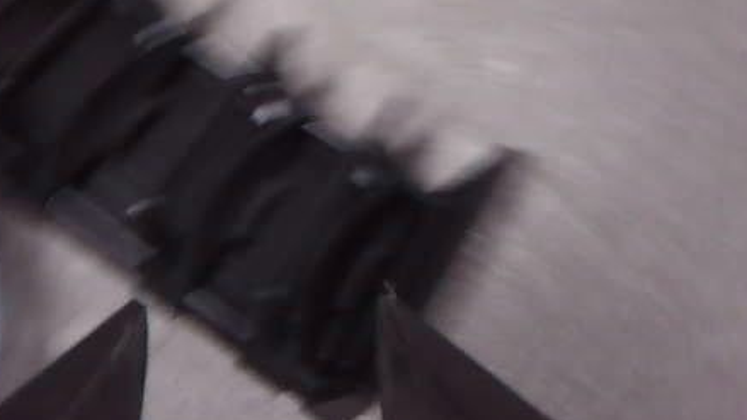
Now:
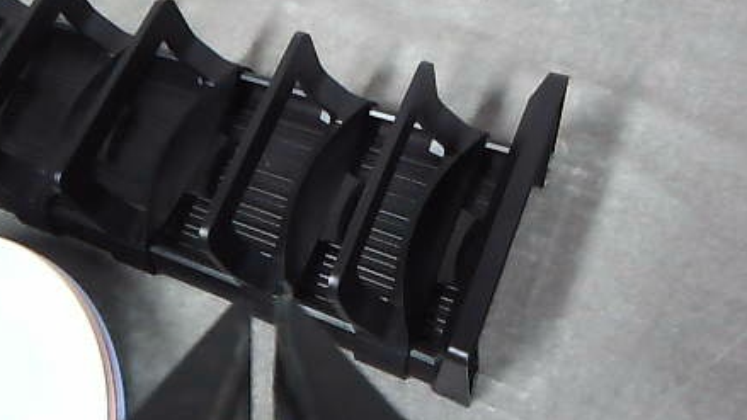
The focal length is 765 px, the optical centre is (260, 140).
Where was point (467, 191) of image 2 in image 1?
[377, 226]
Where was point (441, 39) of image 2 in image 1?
[386, 71]
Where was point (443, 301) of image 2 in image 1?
[334, 327]
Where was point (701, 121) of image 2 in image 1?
[586, 218]
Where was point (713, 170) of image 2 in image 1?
[586, 265]
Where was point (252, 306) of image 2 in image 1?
[145, 284]
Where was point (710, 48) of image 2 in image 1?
[607, 155]
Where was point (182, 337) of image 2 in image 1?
[58, 296]
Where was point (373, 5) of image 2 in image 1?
[328, 15]
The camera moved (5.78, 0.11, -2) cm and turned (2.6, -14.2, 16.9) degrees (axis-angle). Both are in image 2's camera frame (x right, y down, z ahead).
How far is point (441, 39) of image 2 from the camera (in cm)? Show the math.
Match in image 1: (386, 71)
Lens distortion: small
With the camera's turn undone = (386, 71) rotated by (-2.6, 14.2, -16.9) degrees = (566, 37)
Parallax in x = 566 − 441 = 125 px
Pixels from centre = 566 − 260 = 306 px
Depth = (focal length × move right − pixels from centre × move ahead) / parallax = (765 × 5.78 − 306 × (-2)) / 125 = (4421.7 − (-612)) / 125 = 5033.7 / 125 = 40.3 cm
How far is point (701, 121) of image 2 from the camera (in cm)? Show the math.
Match in image 1: (586, 218)
Lens distortion: small
With the camera's turn undone = (586, 218) rotated by (-2.6, 14.2, -16.9) degrees = (858, 123)
Parallax in x = 858 − 701 = 157 px
Pixels from centre = 858 − 260 = 598 px
Depth = (focal length × move right − pixels from centre × move ahead) / parallax = (765 × 5.78 − 598 × (-2)) / 157 = (4421.7 − (-1196)) / 157 = 5617.7 / 157 = 35.8 cm
